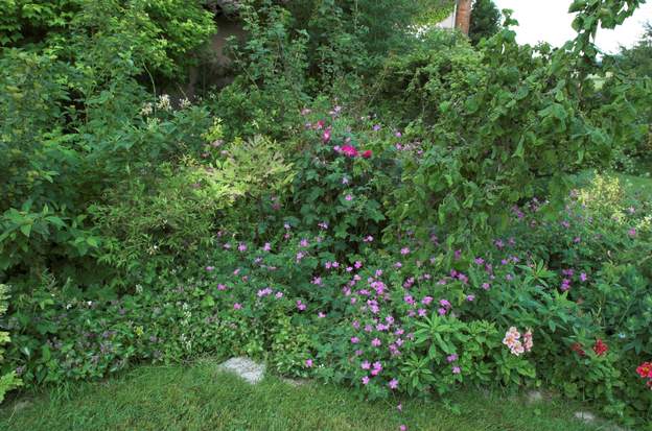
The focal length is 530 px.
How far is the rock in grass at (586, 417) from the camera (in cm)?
280.1
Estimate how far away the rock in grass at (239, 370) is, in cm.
289.8
